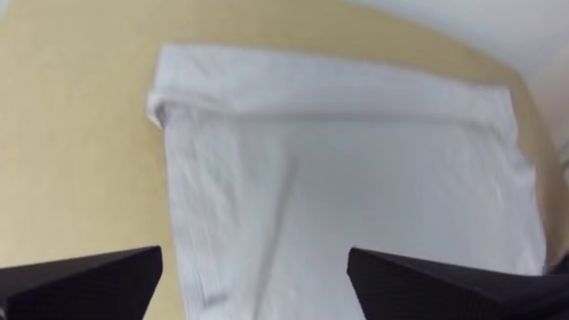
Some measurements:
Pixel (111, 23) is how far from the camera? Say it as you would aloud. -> Thirty-three centimetres.
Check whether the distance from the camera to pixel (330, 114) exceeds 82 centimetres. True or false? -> False.
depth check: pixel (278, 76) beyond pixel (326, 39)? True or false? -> False.
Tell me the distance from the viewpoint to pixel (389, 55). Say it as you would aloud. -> Forty-nine centimetres.
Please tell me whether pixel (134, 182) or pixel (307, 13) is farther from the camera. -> Pixel (307, 13).
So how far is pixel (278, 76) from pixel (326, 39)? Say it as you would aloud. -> Thirteen centimetres.
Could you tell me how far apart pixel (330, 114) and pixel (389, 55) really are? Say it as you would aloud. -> Twenty centimetres.
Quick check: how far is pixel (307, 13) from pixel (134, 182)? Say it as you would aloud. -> Thirty-six centimetres.
